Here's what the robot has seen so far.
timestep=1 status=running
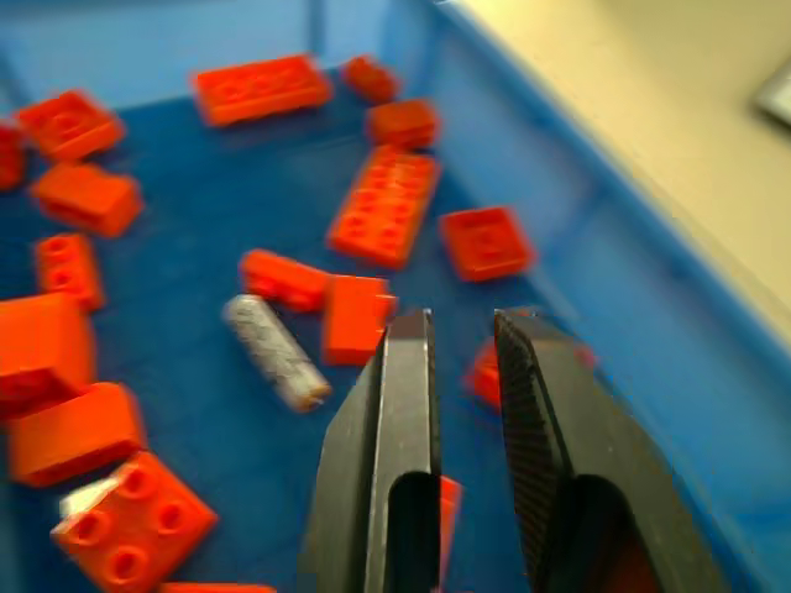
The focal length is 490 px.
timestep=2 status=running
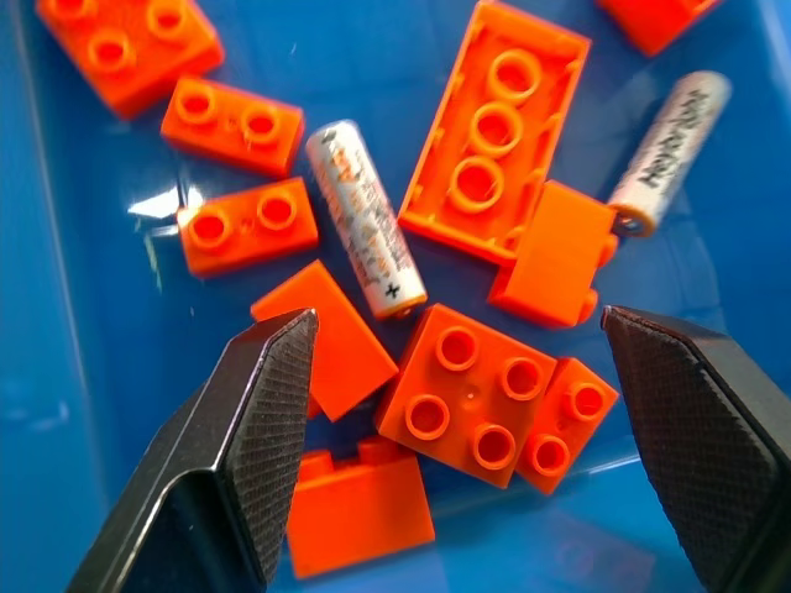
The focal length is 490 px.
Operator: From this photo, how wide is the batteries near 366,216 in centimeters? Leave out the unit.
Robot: 1.5
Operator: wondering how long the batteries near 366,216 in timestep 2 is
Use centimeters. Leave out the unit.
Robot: 5.1
